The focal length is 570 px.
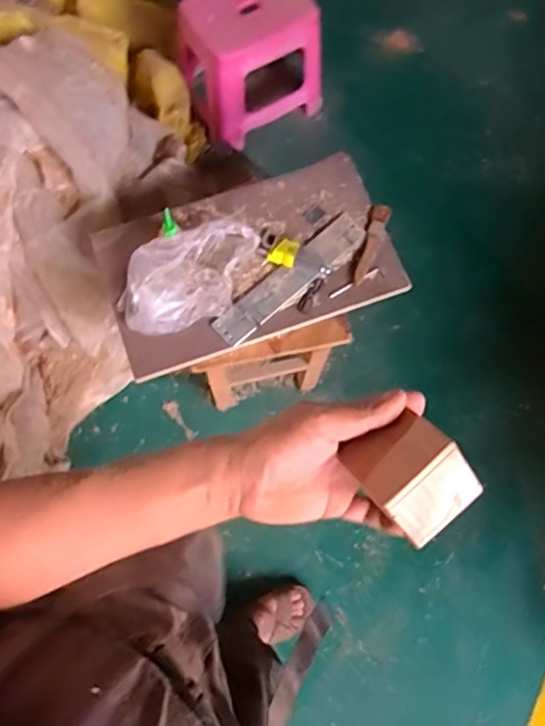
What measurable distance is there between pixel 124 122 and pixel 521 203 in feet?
3.674

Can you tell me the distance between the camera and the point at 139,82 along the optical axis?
1.547 metres

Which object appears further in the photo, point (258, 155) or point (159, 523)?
point (258, 155)

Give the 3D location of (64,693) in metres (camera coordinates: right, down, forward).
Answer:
(-0.119, 0.189, 0.325)

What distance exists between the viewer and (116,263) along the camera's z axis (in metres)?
1.086

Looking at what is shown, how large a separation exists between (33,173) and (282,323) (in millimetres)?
634

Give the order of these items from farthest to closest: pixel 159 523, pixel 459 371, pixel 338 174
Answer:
pixel 459 371 > pixel 338 174 > pixel 159 523

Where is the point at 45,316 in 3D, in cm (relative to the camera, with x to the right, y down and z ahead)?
(-52.5, -10.8, 131.3)

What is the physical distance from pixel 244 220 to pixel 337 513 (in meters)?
0.770

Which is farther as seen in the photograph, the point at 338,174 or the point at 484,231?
the point at 484,231

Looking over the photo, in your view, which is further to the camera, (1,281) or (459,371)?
(459,371)

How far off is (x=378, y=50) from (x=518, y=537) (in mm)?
1488

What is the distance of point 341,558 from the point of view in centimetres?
138.0

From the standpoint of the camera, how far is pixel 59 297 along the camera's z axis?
125.3 cm

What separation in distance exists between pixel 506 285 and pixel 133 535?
137.9 cm

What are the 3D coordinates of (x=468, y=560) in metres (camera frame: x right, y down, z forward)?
(0.462, 0.465, 1.337)

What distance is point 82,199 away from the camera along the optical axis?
3.857ft

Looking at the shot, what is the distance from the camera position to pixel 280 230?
3.514 ft

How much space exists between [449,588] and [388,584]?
0.459ft

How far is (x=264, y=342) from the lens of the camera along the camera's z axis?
40.21 inches

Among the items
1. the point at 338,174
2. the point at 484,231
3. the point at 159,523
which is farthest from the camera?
the point at 484,231

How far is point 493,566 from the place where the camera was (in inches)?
51.82

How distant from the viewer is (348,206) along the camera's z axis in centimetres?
108.3
